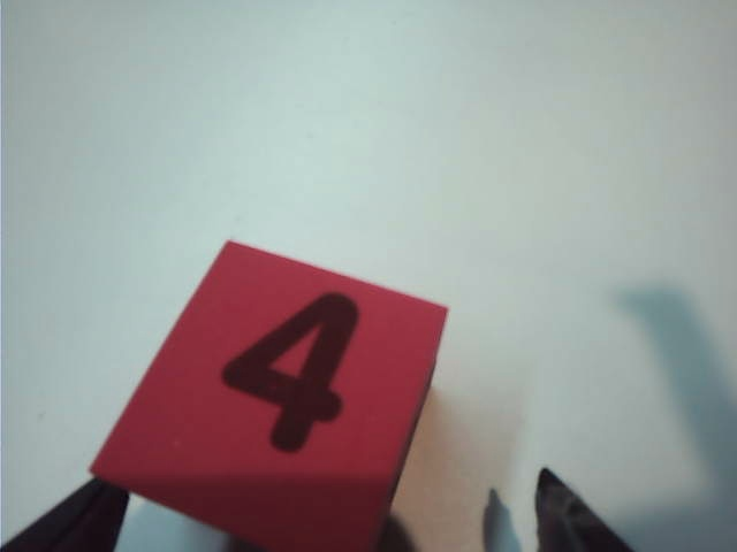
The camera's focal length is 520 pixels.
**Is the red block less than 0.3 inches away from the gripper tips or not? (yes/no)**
no

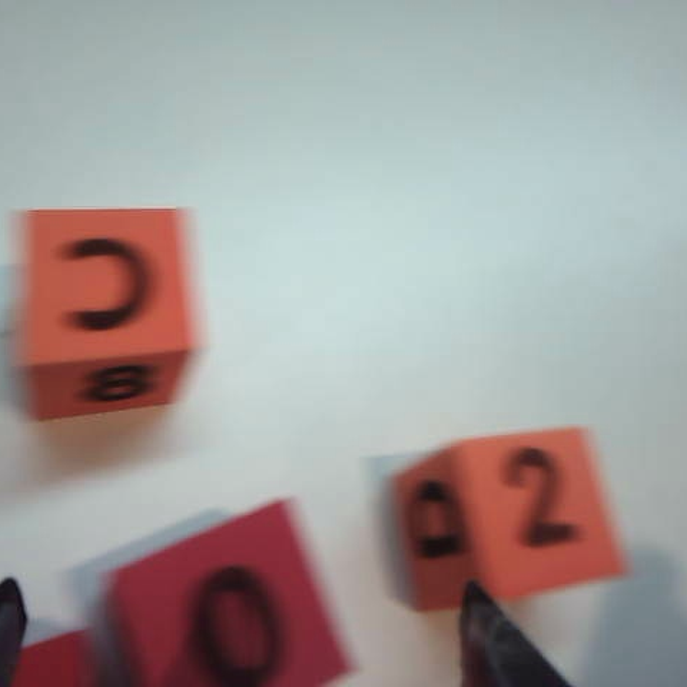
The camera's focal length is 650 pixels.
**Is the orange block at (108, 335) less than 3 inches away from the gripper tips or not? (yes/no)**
no

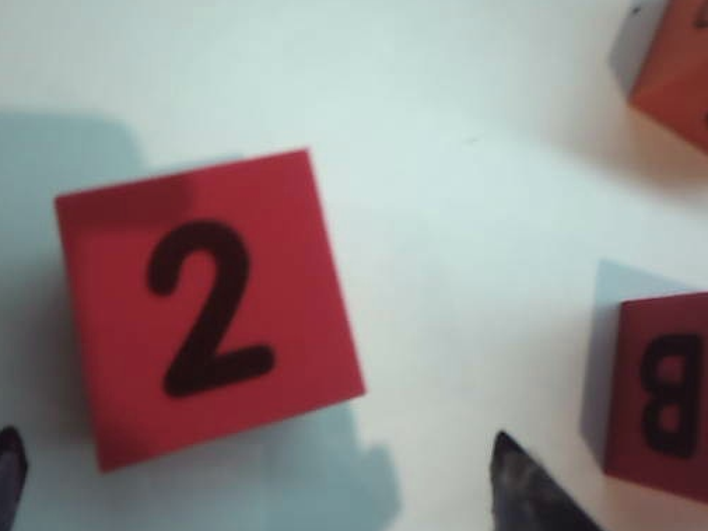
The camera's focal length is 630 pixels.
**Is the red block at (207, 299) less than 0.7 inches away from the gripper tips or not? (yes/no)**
no

